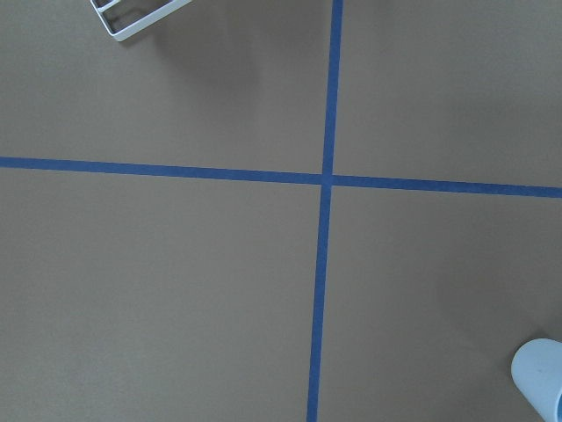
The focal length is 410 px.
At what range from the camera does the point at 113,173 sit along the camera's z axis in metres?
0.390

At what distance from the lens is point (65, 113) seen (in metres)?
0.389

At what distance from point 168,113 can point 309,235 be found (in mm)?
177

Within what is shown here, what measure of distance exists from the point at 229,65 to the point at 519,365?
1.255 ft

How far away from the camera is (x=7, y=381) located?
0.396 metres

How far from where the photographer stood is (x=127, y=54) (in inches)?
15.23

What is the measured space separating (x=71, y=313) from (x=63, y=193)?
115 mm

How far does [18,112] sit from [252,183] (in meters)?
0.235

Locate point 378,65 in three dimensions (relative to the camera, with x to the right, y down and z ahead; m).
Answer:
(0.092, -0.139, 0.385)

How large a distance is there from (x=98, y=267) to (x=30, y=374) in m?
0.125

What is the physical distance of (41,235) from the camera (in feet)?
1.287

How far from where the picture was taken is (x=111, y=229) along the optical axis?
0.392 metres

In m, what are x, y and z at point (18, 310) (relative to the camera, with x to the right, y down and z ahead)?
(-0.254, 0.094, 0.394)

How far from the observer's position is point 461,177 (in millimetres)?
388

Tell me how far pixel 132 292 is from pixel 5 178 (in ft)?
0.535

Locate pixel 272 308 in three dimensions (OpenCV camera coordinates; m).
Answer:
(-0.008, 0.091, 0.392)

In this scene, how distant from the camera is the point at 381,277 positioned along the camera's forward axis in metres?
0.391

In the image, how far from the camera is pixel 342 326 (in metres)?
0.392
